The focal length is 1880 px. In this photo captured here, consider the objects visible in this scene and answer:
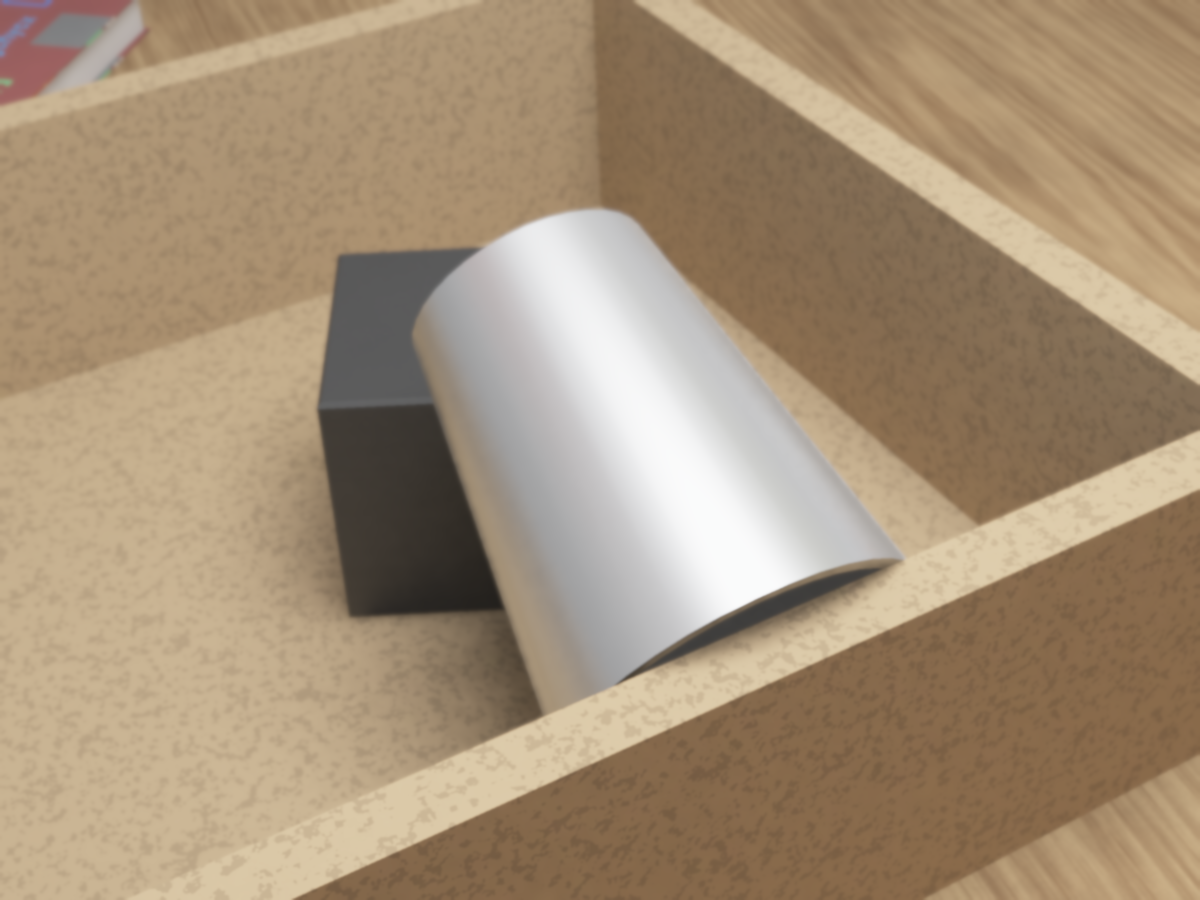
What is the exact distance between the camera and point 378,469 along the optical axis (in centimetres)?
38.5

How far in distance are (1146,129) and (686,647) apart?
0.30 meters

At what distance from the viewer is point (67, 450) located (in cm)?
46.2

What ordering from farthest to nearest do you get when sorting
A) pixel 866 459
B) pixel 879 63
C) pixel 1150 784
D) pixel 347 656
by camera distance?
pixel 879 63, pixel 866 459, pixel 347 656, pixel 1150 784

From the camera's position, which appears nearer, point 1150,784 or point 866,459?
point 1150,784

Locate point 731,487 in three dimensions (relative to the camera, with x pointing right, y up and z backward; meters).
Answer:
(0.021, -0.006, -0.301)

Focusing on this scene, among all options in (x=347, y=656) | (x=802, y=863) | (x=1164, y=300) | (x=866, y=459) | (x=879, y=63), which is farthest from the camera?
(x=879, y=63)

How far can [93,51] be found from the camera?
0.63 meters

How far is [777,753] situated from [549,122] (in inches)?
10.47

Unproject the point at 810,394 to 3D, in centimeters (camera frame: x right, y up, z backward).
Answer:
(5.3, 1.4, -47.0)

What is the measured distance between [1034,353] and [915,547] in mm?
58

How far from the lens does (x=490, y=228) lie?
532mm

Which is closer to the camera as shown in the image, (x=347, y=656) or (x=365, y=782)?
(x=365, y=782)

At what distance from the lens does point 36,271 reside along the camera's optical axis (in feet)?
1.53

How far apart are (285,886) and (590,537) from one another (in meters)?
0.07

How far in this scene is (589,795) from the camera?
281 mm

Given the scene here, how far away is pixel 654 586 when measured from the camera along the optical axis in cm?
29.4

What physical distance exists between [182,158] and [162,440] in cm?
7.1

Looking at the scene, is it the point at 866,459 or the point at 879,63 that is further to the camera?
the point at 879,63

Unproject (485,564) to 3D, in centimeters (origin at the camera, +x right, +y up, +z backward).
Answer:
(-2.4, -2.4, -40.2)

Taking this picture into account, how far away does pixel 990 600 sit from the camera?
0.31m

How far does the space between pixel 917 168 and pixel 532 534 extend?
152mm

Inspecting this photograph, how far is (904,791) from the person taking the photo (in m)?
0.33
